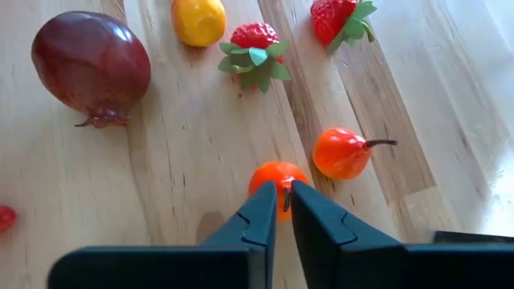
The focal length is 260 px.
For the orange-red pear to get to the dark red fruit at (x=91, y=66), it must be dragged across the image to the left.
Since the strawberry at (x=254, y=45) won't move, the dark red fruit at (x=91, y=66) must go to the right in the image to meet it.
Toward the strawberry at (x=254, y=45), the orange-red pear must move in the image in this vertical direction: up.
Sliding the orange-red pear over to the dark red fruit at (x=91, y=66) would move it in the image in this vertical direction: up.
